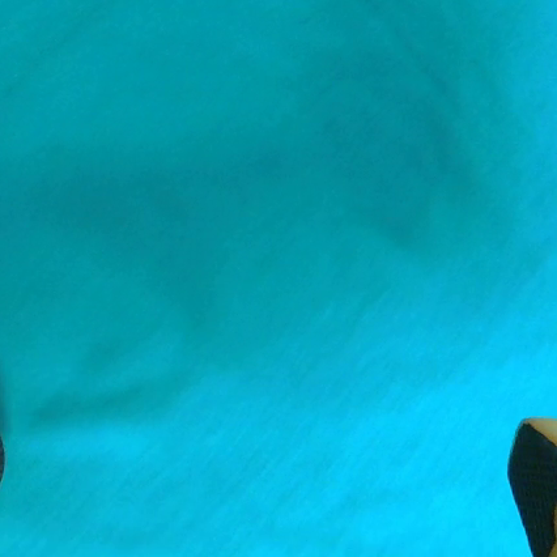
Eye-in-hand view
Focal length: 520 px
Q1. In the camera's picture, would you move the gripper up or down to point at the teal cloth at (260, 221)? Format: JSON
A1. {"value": "up"}

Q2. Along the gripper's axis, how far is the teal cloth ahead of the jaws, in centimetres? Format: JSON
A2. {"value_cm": 4}

